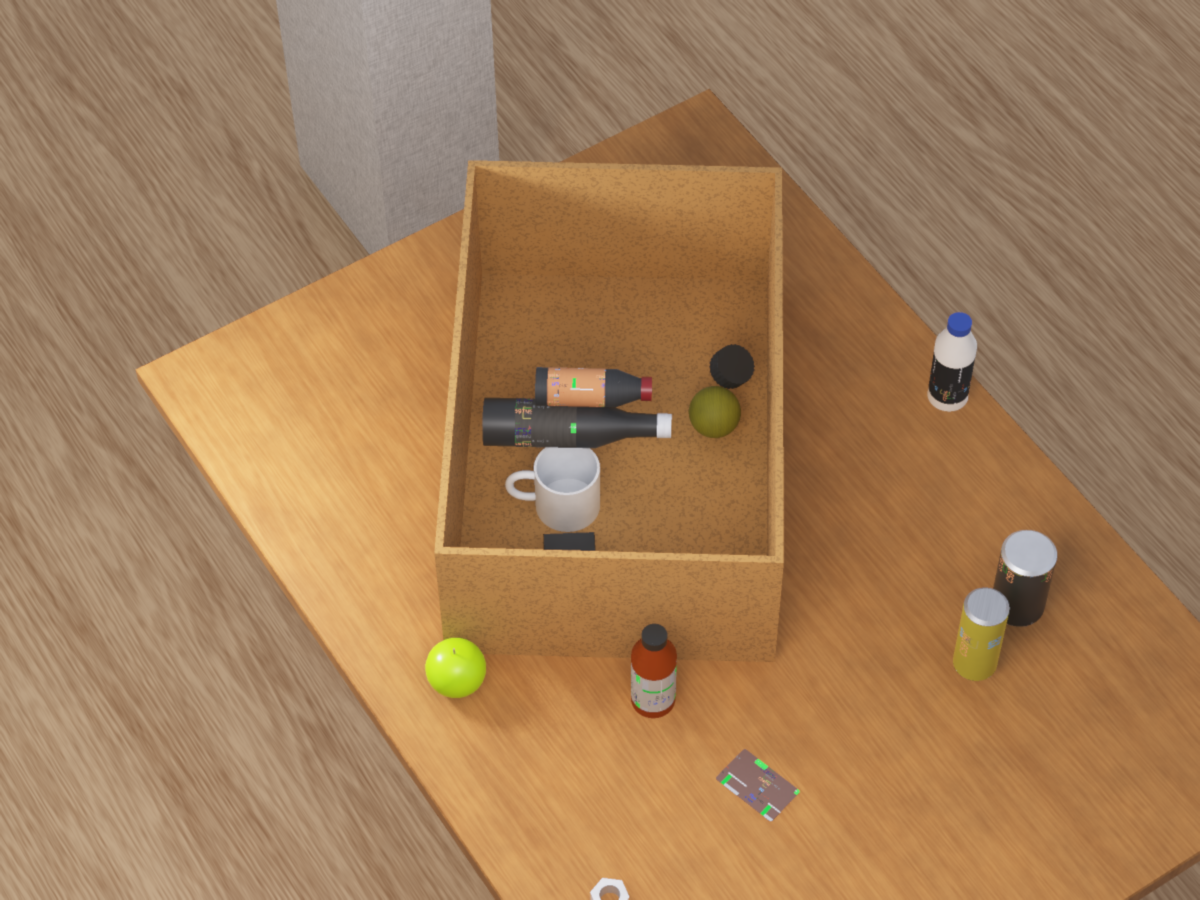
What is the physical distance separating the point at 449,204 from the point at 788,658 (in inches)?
62.31

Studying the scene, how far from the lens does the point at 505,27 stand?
5011mm

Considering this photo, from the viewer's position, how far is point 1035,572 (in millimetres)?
3155

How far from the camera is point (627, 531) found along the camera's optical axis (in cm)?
333.5

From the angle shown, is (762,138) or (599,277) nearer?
(599,277)

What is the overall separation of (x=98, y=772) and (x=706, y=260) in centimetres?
130.5

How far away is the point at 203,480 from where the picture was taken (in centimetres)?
441.4

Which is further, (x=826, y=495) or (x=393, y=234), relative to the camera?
(x=393, y=234)

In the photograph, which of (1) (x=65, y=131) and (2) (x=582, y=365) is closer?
(2) (x=582, y=365)

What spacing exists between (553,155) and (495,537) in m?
1.63

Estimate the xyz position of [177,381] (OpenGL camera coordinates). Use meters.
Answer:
(-0.551, 0.089, -3.479)

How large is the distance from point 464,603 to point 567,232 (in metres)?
0.60

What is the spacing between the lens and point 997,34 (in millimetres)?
4993

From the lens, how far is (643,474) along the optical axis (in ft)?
11.11

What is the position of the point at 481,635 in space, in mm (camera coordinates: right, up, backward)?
(-142, -223, -3201)

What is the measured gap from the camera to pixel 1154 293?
4631 mm

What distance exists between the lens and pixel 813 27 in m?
5.01
